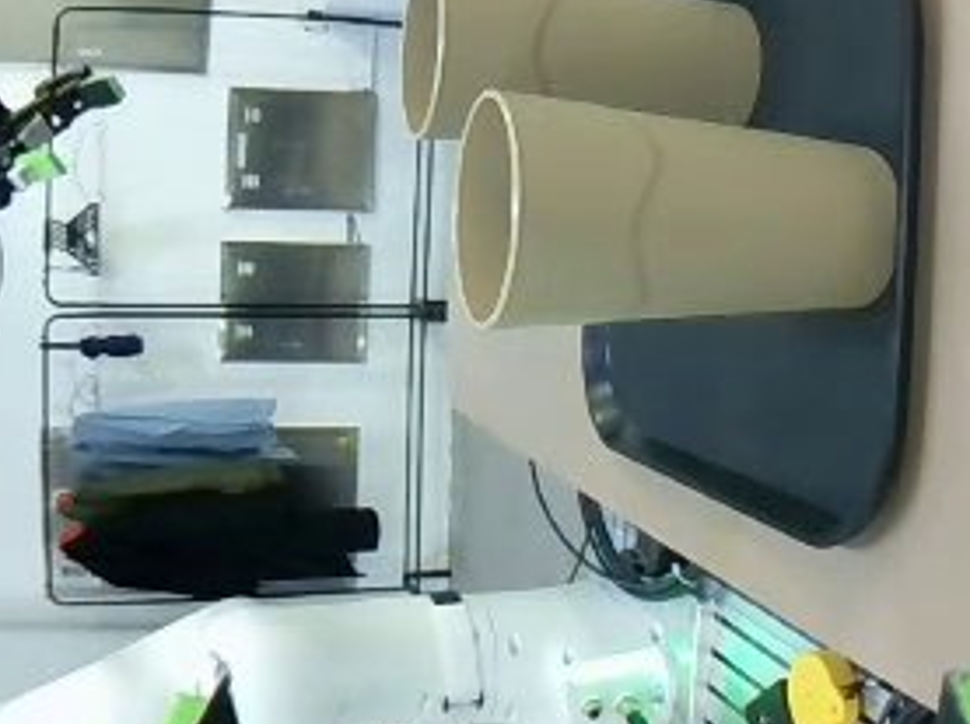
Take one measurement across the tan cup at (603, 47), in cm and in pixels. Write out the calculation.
True span: about 16.9 cm
Edges: (404, 47), (758, 47)
Apparent span = 758 - 404 = 354 px
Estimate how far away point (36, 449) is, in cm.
411.5
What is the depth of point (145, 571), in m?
4.019
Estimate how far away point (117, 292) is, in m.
4.177
